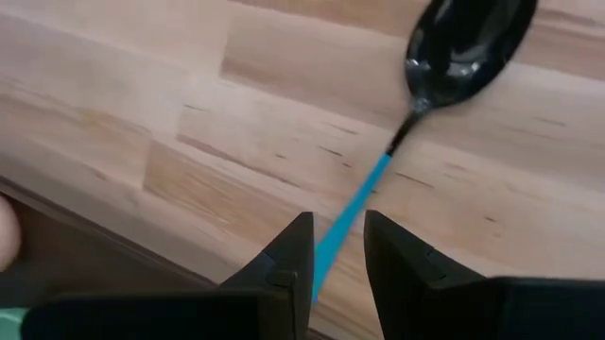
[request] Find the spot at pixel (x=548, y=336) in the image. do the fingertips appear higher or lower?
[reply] The fingertips are higher in the image.
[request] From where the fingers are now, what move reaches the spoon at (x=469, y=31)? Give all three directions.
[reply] The move is 5.4 centimeters right, 6.5 centimeters up and 3.9 centimeters forward.
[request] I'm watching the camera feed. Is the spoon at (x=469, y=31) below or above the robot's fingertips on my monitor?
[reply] The spoon at (x=469, y=31) appears above the robot's fingertips in the camera image.
